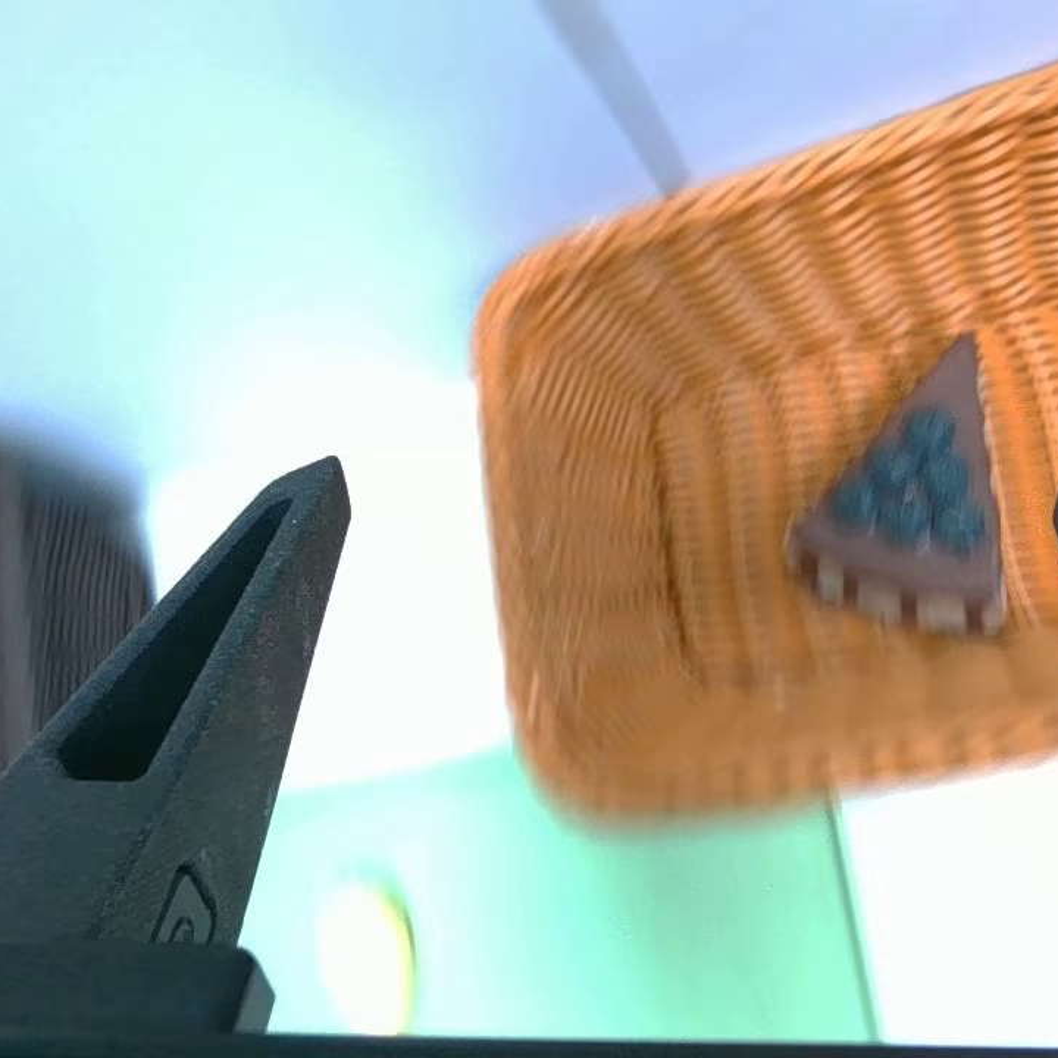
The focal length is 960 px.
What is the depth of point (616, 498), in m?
0.37
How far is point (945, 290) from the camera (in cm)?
36.0
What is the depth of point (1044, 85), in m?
0.29
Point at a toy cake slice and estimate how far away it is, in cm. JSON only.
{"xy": [892, 548], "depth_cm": 33.5}
